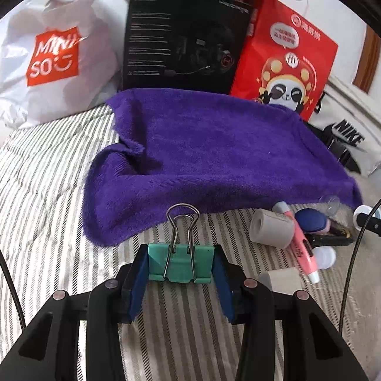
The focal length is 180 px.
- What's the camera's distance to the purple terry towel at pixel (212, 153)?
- It's roughly 20.8 centimeters from the lens.
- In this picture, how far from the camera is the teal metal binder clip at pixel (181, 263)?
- About 10.2 centimeters from the camera.
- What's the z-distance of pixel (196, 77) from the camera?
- I'd say 28.7 centimeters.
